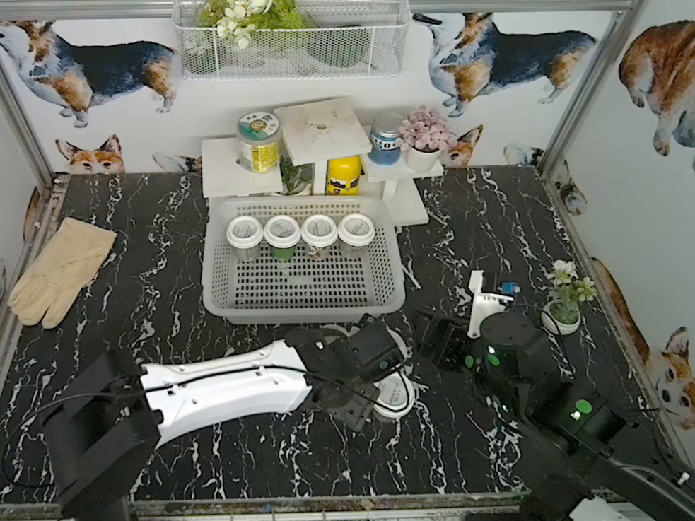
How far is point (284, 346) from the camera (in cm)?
57.4
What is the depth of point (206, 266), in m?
0.954
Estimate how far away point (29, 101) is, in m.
1.108
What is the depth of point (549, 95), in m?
1.135
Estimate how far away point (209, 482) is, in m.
0.817
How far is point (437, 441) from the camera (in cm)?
85.5
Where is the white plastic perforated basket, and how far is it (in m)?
(268, 259), 1.066 m
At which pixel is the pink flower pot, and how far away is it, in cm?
(423, 136), 94.2 cm
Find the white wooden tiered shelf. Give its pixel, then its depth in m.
(329, 137), 0.982 m
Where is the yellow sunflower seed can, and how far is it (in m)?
(260, 131), 0.967 m
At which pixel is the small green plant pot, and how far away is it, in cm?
(296, 178), 111.9 cm
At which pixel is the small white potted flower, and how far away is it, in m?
(563, 312), 0.937 m
